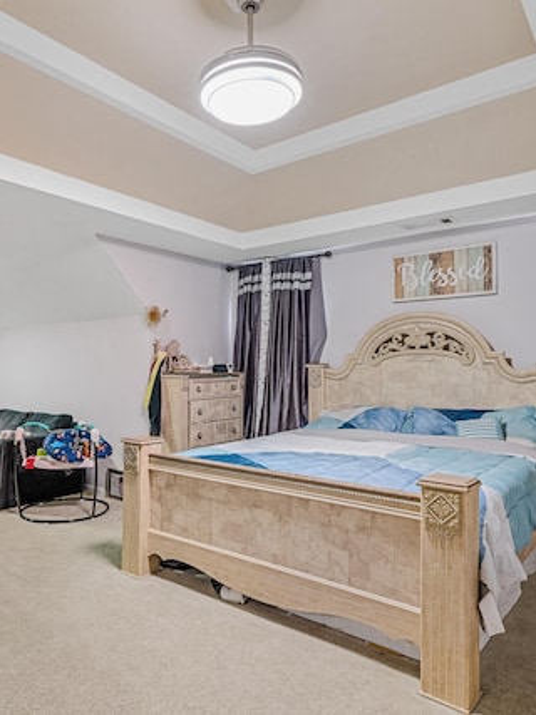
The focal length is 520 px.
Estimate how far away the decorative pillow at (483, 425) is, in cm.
356.2
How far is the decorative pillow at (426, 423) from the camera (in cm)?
381.9
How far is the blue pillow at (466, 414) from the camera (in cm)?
385.2
